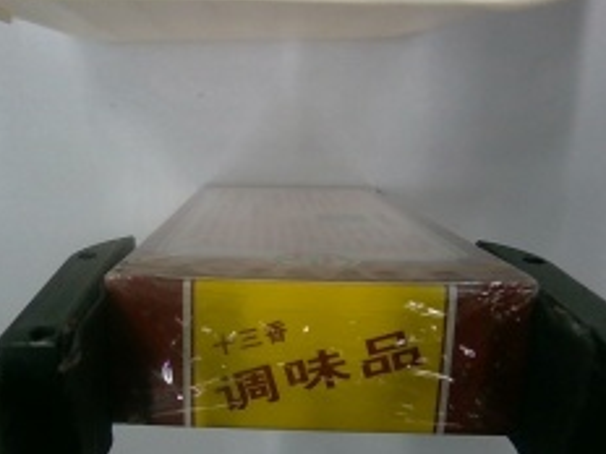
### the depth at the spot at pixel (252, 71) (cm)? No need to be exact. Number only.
19

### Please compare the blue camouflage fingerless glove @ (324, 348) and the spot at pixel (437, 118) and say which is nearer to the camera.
blue camouflage fingerless glove not visible

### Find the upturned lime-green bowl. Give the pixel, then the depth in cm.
no upturned lime-green bowl in view

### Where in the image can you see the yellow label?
(317, 358)

